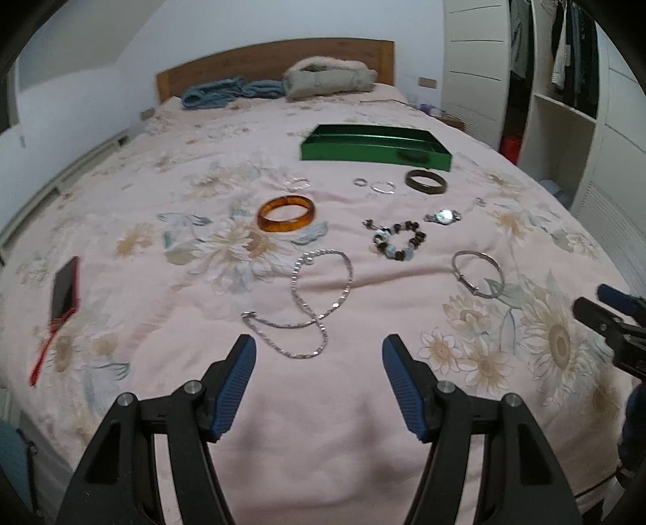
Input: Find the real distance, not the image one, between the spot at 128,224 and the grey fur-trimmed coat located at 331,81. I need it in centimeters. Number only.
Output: 132.0
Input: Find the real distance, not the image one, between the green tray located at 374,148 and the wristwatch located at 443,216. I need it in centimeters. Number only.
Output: 20.4
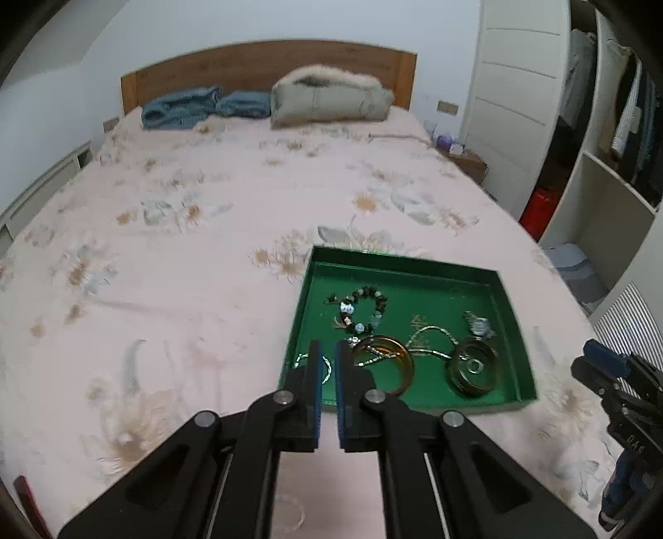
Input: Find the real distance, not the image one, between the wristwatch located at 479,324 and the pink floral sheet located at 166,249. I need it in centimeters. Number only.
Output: 50.8
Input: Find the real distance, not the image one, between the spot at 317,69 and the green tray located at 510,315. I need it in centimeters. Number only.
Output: 124.3
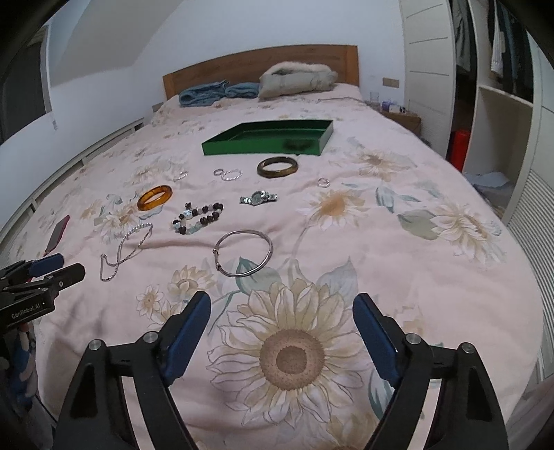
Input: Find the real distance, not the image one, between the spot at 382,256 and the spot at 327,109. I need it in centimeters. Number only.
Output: 94.1
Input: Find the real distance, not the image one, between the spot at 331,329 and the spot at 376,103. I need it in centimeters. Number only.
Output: 194.0
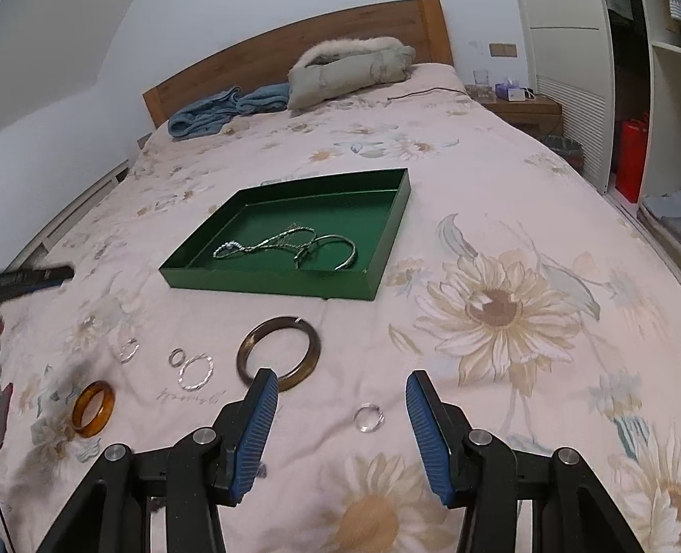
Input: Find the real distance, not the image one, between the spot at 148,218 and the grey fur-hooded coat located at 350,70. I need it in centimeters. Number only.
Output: 92.7
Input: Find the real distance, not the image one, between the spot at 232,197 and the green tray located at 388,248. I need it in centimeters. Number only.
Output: 32.9
